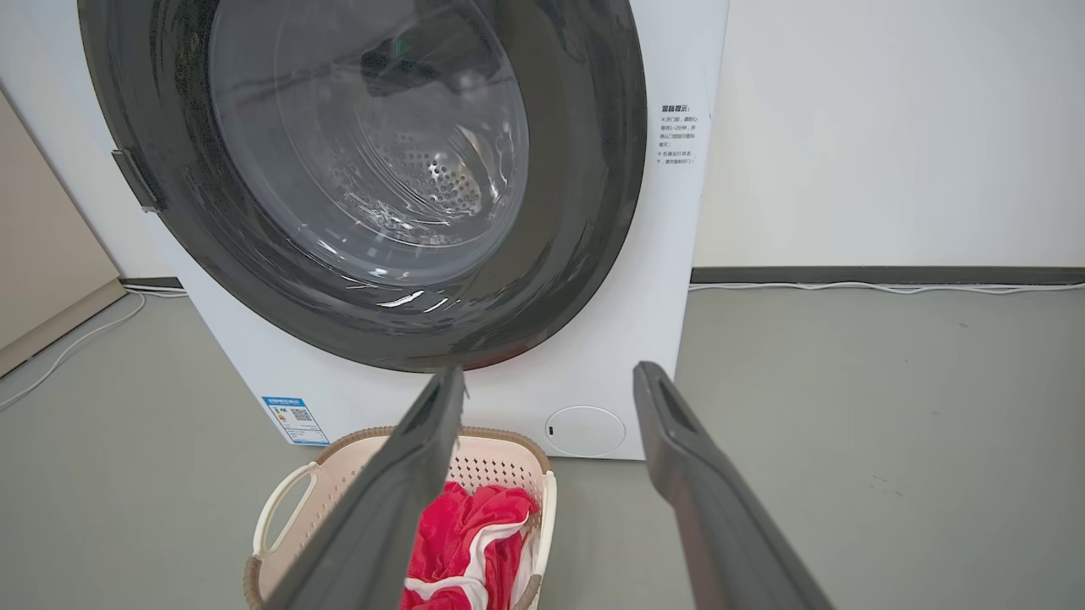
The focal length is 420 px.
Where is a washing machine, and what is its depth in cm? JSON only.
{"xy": [412, 166], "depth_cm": 43.6}
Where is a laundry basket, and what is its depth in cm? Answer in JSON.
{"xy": [498, 458], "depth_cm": 53.2}
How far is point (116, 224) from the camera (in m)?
1.17
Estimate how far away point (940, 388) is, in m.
0.70
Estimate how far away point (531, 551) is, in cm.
47.2
